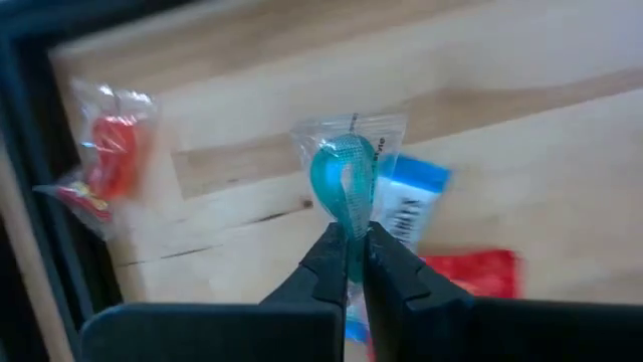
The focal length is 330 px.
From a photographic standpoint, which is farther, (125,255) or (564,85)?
(125,255)

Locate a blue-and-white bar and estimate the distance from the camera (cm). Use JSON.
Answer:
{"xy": [407, 206], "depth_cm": 15.8}

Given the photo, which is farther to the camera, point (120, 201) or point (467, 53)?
point (120, 201)

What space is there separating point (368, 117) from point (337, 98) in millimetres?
18

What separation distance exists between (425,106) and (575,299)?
0.413 ft

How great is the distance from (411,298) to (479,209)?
12.2 cm

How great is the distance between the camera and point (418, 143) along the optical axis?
163 millimetres

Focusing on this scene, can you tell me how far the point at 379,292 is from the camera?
0.07m

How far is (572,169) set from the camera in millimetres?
159

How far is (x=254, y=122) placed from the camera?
0.17 m

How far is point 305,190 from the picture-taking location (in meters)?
0.17

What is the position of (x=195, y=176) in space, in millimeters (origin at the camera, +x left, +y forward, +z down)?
(68, 173, -4)

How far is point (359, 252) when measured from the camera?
91mm

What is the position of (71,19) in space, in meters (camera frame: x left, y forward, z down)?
(0.118, 0.150, -0.077)

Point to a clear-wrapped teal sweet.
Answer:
(345, 182)

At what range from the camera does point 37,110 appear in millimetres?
159

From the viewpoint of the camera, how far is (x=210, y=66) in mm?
167
